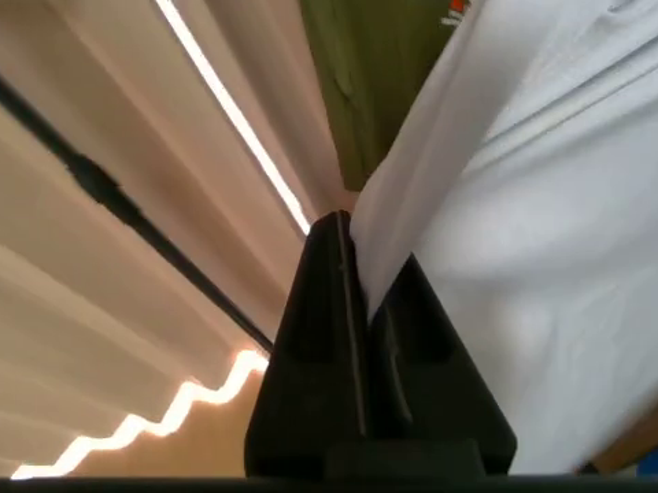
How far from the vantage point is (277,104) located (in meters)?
0.608

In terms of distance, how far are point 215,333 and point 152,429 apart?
0.447m

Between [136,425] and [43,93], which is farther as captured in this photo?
[136,425]

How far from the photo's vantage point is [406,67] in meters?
0.487

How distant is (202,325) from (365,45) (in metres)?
0.661

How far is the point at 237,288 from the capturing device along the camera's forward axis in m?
0.881

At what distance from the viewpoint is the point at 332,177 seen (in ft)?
2.449

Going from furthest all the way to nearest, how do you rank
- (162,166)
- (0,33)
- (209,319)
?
1. (209,319)
2. (162,166)
3. (0,33)

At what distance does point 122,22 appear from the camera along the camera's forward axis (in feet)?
1.524

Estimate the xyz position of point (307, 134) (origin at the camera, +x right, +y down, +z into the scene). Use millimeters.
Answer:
(-33, -166, 663)

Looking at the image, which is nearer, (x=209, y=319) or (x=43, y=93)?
(x=43, y=93)

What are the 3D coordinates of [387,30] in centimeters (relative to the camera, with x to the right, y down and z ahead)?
(5.9, -22.1, 45.8)

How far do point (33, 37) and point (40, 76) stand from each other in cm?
4.2

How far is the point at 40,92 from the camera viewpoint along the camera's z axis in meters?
0.495

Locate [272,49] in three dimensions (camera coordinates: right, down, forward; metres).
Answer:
(-0.072, -0.243, 0.551)

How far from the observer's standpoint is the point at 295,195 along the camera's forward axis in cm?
73.9

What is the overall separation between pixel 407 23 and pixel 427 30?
0.067ft

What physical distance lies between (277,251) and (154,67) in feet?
1.282

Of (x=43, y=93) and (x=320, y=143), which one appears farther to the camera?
(x=320, y=143)

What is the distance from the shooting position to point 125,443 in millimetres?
1202

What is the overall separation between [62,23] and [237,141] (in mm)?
236

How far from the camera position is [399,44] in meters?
0.466

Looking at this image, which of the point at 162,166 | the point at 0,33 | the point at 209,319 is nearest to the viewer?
the point at 0,33
